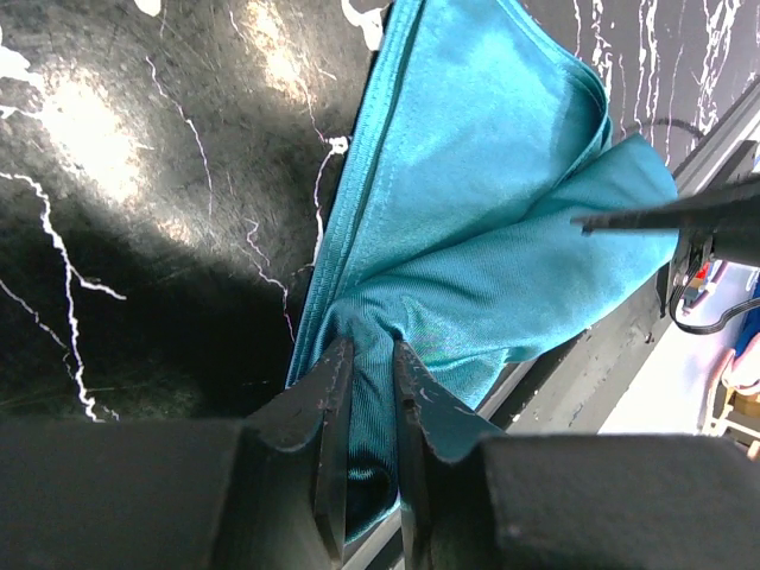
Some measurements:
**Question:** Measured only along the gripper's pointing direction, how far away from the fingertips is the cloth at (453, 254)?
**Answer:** 3.5 cm

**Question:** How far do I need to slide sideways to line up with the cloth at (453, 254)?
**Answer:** 2.7 cm to the right

